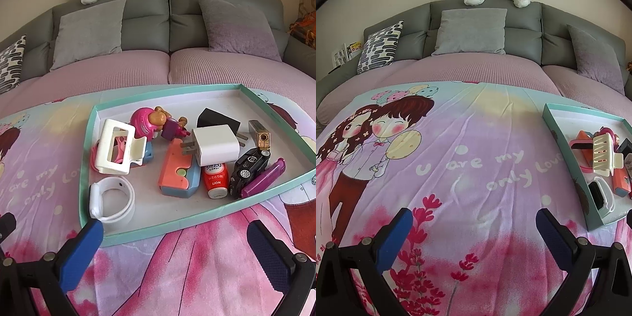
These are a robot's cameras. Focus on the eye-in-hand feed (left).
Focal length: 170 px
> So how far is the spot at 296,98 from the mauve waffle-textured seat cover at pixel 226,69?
0.25 m
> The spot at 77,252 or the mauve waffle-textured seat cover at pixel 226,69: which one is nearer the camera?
The spot at 77,252
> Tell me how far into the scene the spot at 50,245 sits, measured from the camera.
0.15 m
